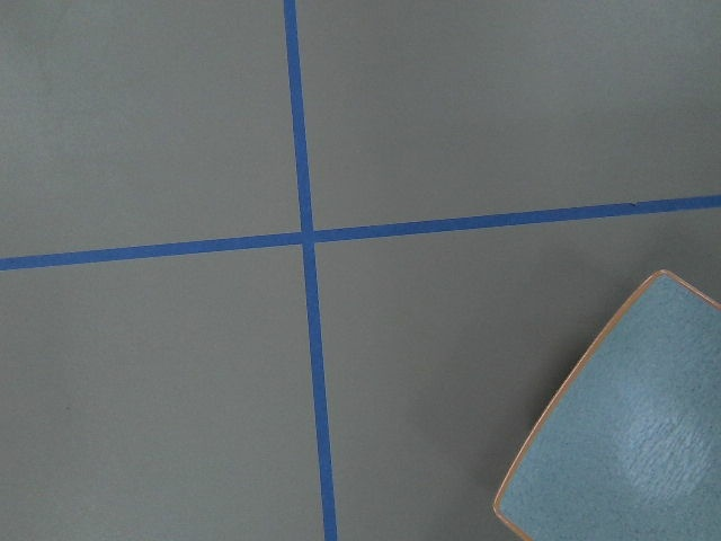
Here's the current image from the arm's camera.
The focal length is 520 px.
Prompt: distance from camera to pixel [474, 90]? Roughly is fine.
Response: 44 centimeters.

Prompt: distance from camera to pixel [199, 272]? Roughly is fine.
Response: 43 centimeters.

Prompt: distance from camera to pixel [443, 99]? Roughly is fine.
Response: 44 centimeters.

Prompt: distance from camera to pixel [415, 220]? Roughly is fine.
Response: 43 centimeters.

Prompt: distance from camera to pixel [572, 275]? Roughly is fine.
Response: 42 centimeters.

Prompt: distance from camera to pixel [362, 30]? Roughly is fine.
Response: 44 centimeters.

